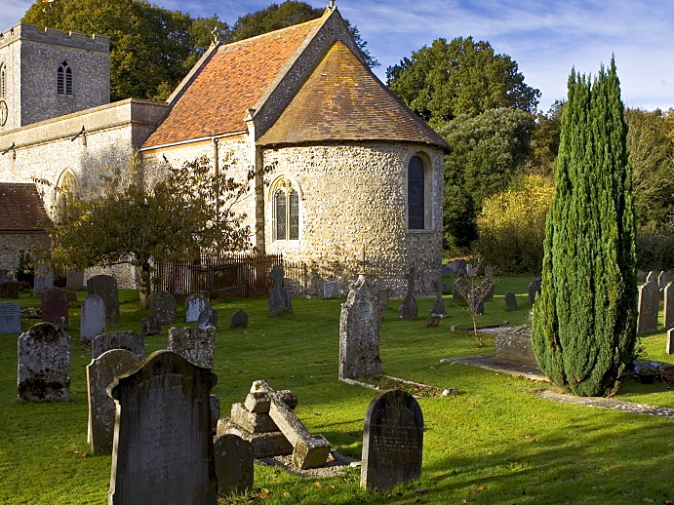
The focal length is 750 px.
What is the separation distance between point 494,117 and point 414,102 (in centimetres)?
880

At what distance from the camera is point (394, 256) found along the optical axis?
23.8 m

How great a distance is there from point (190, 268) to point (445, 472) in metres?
16.2

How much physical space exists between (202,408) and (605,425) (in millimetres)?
5201

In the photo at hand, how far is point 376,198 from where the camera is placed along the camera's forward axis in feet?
76.8

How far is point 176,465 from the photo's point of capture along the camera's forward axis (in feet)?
17.5

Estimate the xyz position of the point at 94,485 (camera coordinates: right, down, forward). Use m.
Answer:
(-2.14, 2.06, 6.51)

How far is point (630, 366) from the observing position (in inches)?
418

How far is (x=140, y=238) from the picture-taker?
1895cm

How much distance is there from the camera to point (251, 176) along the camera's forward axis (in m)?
23.5

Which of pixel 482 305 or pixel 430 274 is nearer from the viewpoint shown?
pixel 482 305

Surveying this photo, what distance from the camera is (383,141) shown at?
75.8ft

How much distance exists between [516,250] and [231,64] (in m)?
16.8

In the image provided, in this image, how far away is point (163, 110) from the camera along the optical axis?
28.8 meters

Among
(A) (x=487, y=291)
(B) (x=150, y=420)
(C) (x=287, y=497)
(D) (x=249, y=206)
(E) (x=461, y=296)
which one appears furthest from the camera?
(D) (x=249, y=206)

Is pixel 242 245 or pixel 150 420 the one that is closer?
pixel 150 420

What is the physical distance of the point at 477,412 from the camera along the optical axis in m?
9.25

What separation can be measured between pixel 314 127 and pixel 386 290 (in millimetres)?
5798

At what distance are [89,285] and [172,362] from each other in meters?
12.7

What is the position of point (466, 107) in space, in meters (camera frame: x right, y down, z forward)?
(8.81, -9.86, 51.46)

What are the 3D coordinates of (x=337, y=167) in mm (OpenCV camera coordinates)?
(-5, -2650, 23304)

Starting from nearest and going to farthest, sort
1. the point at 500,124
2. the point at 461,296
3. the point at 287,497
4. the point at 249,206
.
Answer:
the point at 287,497, the point at 461,296, the point at 249,206, the point at 500,124

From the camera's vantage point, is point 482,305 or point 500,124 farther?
point 500,124
